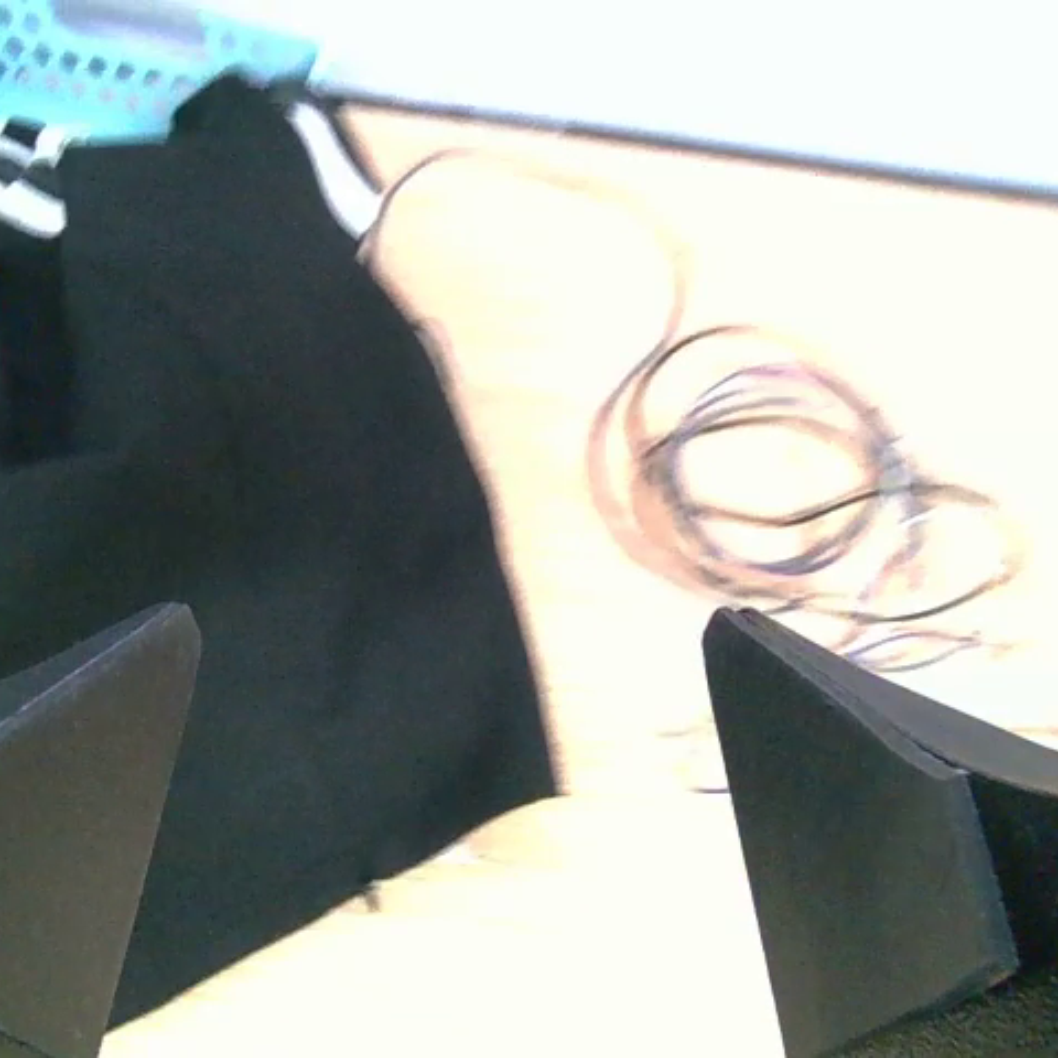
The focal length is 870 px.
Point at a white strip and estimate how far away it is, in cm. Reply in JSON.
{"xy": [351, 199], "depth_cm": 40.0}
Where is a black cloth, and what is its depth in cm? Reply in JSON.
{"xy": [181, 406], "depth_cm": 27.7}
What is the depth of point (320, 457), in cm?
31.6
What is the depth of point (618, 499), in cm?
40.1
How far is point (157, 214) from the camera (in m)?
0.322
